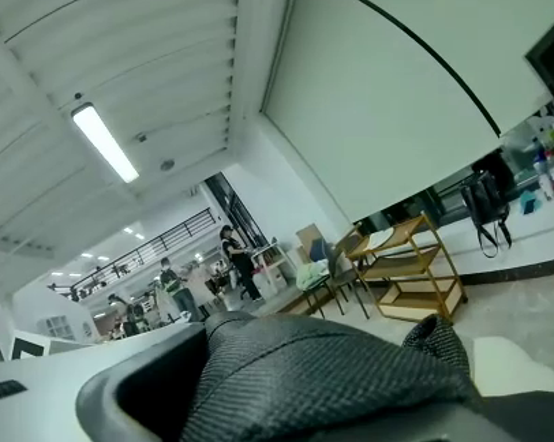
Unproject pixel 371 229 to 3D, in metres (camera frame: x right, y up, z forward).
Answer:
(1.163, -0.105, 2.575)

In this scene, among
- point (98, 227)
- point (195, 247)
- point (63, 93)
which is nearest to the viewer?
point (63, 93)

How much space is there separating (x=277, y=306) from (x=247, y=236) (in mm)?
1992

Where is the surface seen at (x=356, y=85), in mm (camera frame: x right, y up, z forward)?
(681, 1038, 1498)

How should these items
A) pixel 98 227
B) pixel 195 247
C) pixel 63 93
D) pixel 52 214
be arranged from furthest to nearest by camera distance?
pixel 195 247 → pixel 98 227 → pixel 52 214 → pixel 63 93

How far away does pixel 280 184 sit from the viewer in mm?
2912

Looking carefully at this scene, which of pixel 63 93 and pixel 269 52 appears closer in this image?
pixel 63 93

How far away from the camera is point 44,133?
93.9 cm

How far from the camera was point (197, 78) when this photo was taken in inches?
70.96

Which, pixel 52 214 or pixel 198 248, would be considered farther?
pixel 198 248

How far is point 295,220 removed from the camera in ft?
10.237

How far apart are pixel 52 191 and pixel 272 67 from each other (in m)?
2.911

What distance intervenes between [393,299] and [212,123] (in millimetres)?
2928

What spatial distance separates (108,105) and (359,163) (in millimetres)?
2386

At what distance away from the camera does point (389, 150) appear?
1.634 metres

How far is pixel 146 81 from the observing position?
1402mm

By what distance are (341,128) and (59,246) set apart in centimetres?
433.3

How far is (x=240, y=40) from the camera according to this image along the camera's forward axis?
1.632m

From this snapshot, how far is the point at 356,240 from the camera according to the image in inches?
73.65

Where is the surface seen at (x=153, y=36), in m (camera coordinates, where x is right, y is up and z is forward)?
(-0.849, 1.500, 1.097)

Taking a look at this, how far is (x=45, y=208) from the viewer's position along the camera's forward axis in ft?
4.913

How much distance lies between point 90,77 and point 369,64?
2.113 meters
